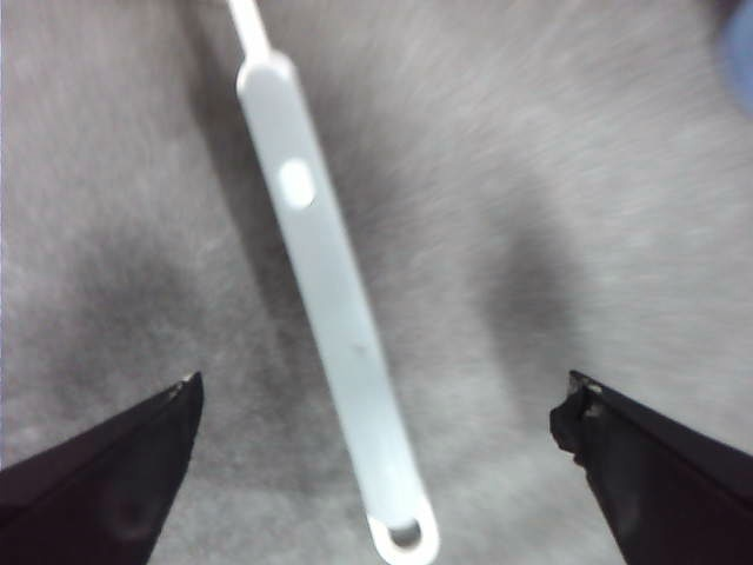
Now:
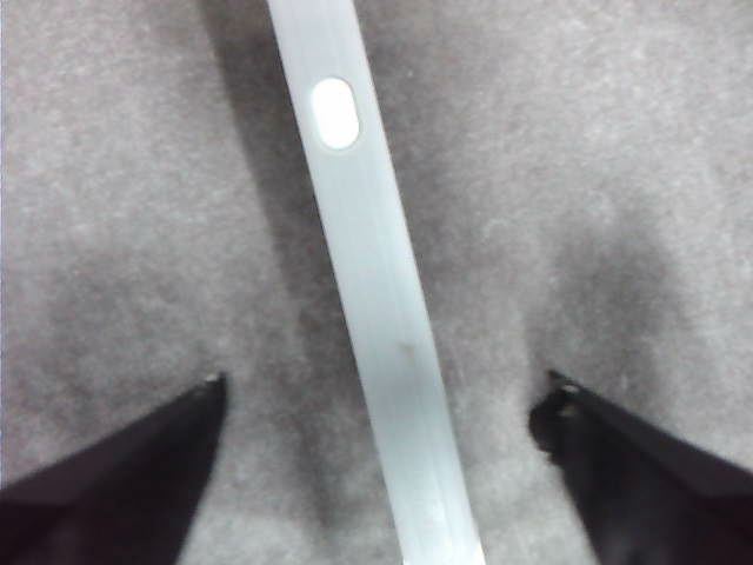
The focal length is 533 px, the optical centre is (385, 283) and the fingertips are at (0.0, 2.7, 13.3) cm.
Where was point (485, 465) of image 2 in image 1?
[427, 439]
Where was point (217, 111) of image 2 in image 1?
[207, 185]
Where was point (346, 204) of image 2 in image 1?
[309, 247]
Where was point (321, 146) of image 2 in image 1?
[289, 208]
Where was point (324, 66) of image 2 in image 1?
[287, 151]
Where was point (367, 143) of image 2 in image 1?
[322, 203]
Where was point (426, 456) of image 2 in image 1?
[379, 429]
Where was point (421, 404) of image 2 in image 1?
[374, 392]
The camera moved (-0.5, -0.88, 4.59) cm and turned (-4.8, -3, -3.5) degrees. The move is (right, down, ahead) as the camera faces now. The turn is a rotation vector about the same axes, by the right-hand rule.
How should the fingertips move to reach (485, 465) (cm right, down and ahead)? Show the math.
In image 1: (427, 439)
Lens distortion: small
With the camera's turn undone = (427, 439) rotated by (4.8, 3, 3.5) degrees = (446, 395)
Disparity in y = 395 − 465 = -70 px
Pixels from centre = 395 − 283 = 112 px
Depth = (focal length × move down − pixels from centre × move ahead) ÷ disparity = (533 × (-0.88) − 112 × 4.59) ÷ (-70) = (-469.04 − 514.08) ÷ (-70) = -983.12 ÷ (-70) = 14.0 cm
Right of the camera = (x − centre x) × depth ÷ focal length = (485 − 385) × 14.0 ÷ 533 = 2.6 cm
Down from the camera = (y − centre y) × depth ÷ focal length = (465 − 283) × 14.0 ÷ 533 = 4.8 cm
Offset = (right, down, depth) − fingertips = (2.6, 4.8, 14.0) − (0.0, 2.7, 13.3) = (2.6, 2.1, 0.7) cm
Between the fingers? no
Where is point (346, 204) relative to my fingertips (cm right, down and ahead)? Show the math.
In image 1: (309, 247)
Lens distortion: small
With the camera's turn undone = (309, 247) rotated by (4.8, 3, 3.5) degrees = (340, 198)
Disparity in x = 340 − 346 = -6 px, too small to triangulate
Estimated depth ≈ 12.4 cm
Right of the camera = (x − centre x) × depth ÷ focal length = (346 − 385) × 12.4 ÷ 533 = -0.9 cm
Down from the camera = (y − centre y) × depth ÷ focal length = (204 − 283) × 12.4 ÷ 533 = -1.8 cm
Offset = (right, down, depth) − fingertips = (-0.9, -1.8, 12.4) − (0.0, 2.7, 13.3) = (-0.9, -4.5, -0.9) cm
Between the fingers? no
